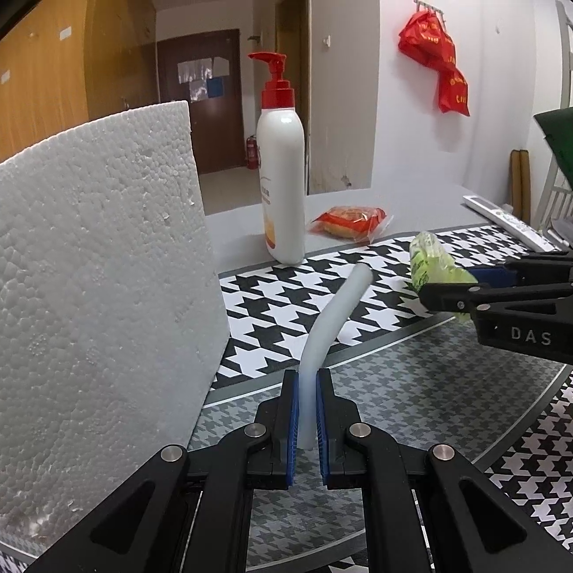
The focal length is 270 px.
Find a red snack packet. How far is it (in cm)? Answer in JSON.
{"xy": [350, 223], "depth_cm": 28.7}
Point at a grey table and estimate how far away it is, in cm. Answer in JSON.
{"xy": [414, 207], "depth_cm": 37.7}
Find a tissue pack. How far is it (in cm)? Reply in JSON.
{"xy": [429, 260], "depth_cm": 18.4}
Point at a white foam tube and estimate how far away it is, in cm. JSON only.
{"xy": [330, 322], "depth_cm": 12.6}
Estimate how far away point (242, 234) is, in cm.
31.0
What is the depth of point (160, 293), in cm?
10.4
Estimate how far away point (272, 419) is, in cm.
8.8
